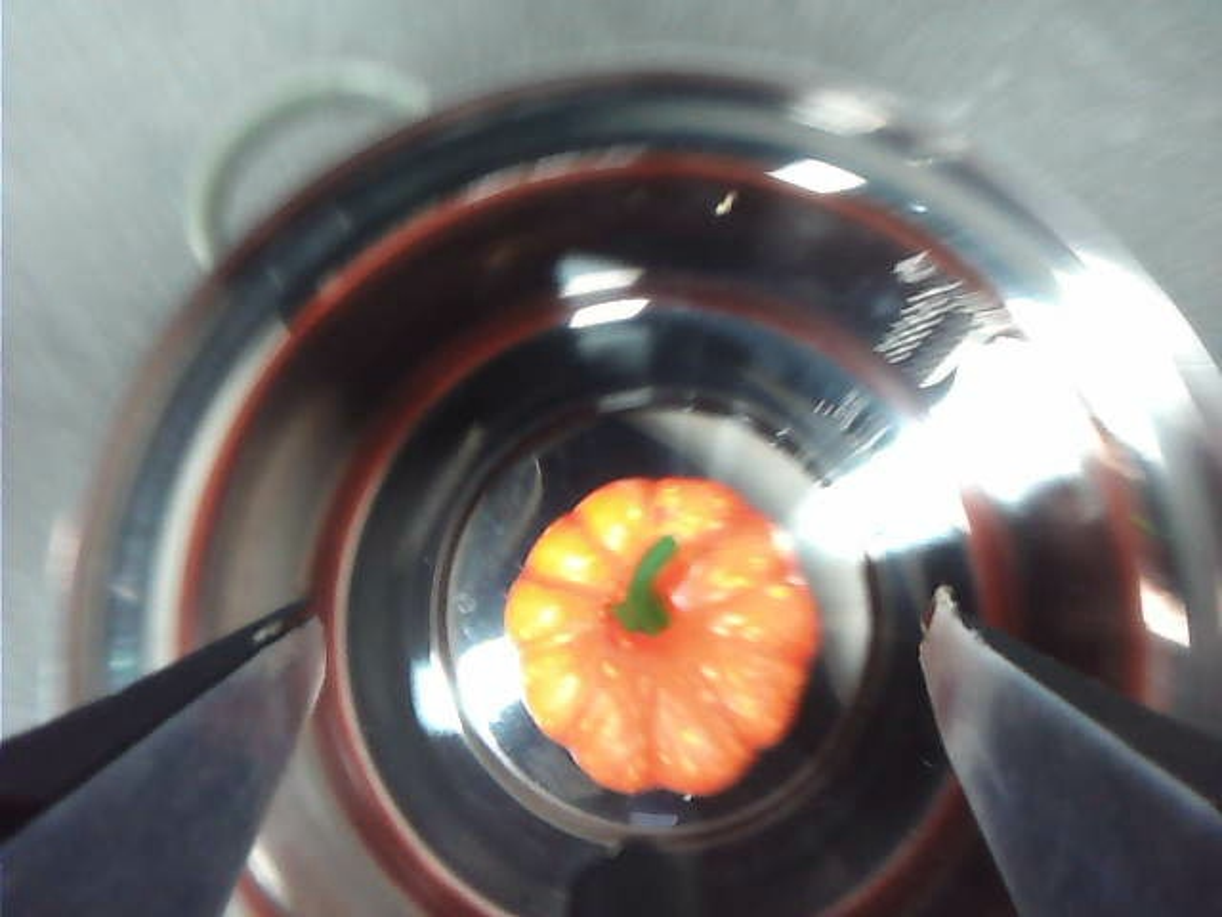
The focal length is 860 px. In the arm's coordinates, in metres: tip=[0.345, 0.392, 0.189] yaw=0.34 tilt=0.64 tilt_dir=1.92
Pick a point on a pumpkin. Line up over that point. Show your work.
Pumpkin: at (661, 635)
Spot straight below the gripper: (624, 645)
Offset right in the image ≈ 0.008 m
Offset up in the image ≈ 0.002 m
Image right, in the arm's axes = (cos(yaw), sin(yaw)) = (cos(0.34), sin(0.34)) = (0.943, 0.333)
Image up, in the arm's axes = (-sin(yaw), cos(yaw)) = (-0.333, 0.943)
Move = offset right × image right + offset up × image up = 0.008 × (0.943, 0.333) + 0.002 × (-0.333, 0.943) = (0.007, 0.005) m
New position = tip + move = (0.345, 0.392) + (0.007, 0.005) = (0.352, 0.397) m
Length of the move = √(0.007² + 0.005²) = 0.009 m
Lined up before moving (within 0.02 m)? 0.009 < 0.02, so yes
